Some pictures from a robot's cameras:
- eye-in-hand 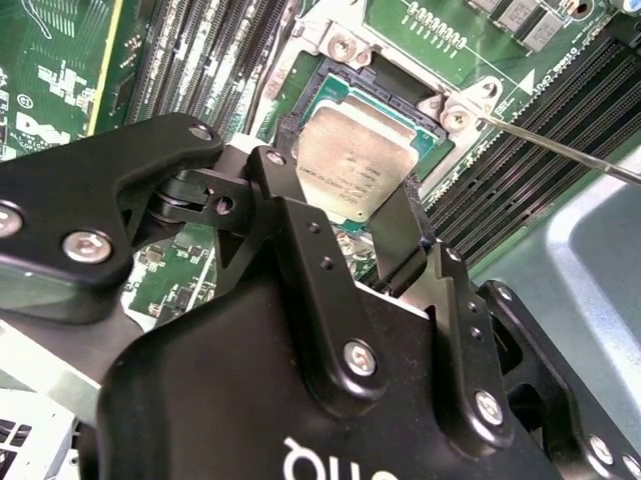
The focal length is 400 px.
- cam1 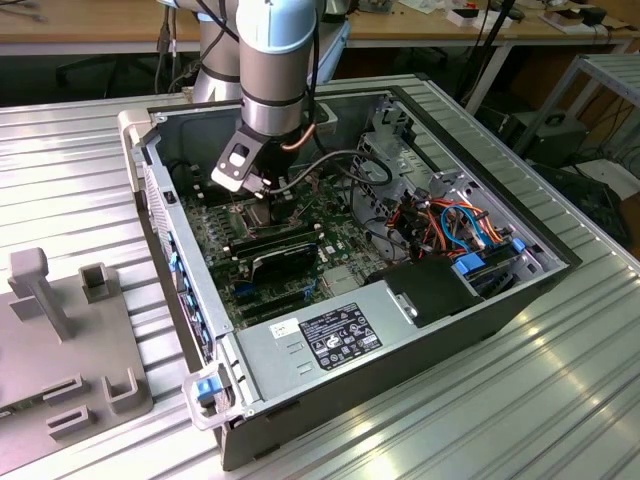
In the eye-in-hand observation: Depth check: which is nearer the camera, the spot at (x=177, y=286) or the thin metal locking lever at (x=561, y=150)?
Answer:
the thin metal locking lever at (x=561, y=150)
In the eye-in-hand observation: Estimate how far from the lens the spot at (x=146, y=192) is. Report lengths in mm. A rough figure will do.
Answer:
91 mm
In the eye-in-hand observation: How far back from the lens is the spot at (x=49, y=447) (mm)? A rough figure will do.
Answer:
211 mm
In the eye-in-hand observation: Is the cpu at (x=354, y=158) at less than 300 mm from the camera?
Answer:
yes
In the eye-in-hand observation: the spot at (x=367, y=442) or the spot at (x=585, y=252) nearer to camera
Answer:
the spot at (x=367, y=442)
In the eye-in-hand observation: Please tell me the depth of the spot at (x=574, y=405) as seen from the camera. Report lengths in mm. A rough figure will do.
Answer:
94 mm
